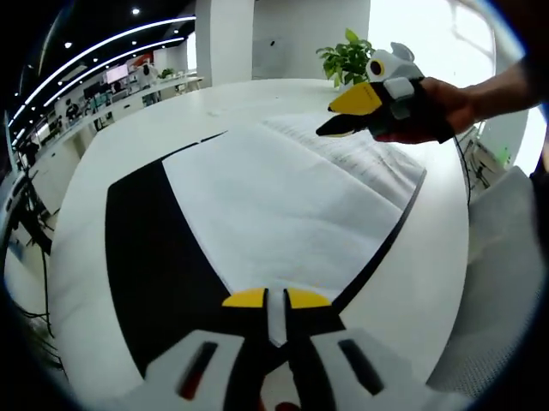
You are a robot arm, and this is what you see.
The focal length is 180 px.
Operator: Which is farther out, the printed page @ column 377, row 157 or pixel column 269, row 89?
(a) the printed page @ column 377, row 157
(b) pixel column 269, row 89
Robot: b
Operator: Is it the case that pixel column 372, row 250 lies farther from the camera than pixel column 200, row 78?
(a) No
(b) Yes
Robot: a
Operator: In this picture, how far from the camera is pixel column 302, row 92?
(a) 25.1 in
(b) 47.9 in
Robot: a
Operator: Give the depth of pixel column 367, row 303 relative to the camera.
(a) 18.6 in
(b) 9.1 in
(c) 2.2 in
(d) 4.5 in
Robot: d
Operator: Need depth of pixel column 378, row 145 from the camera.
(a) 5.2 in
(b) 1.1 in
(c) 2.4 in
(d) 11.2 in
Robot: d
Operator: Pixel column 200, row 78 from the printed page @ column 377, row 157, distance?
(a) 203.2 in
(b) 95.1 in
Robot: b
